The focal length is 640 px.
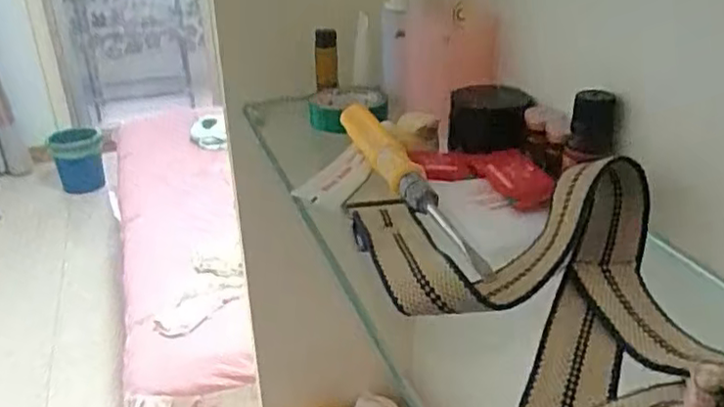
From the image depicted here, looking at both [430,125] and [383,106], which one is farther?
[383,106]

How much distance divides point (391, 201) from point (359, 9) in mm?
226

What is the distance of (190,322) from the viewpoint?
5.633ft

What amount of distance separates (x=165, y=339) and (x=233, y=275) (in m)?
0.275

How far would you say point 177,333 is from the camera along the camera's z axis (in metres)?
1.683

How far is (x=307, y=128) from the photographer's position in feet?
1.689

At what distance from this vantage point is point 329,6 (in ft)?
1.838

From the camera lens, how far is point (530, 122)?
407 millimetres

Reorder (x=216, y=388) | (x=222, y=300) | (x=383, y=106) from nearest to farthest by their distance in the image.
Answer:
(x=383, y=106) → (x=216, y=388) → (x=222, y=300)

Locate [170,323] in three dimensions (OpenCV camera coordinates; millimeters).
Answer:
(-502, 314, 1688)

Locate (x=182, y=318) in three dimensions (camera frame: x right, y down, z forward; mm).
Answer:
(-482, 309, 1728)

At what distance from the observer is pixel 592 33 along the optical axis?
0.528 meters

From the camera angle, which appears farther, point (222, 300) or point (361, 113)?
point (222, 300)

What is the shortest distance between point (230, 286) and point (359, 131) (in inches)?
58.27

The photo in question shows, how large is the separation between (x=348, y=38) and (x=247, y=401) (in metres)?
1.175

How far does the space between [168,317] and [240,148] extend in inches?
49.16

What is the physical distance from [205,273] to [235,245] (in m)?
0.167

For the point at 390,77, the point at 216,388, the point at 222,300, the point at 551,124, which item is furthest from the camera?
the point at 222,300

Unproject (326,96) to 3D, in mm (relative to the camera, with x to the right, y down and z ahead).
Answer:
(-29, -88, 526)

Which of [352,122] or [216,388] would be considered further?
[216,388]

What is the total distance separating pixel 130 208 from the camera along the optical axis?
8.227ft

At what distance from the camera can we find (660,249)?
1.173ft

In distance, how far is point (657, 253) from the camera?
360 millimetres
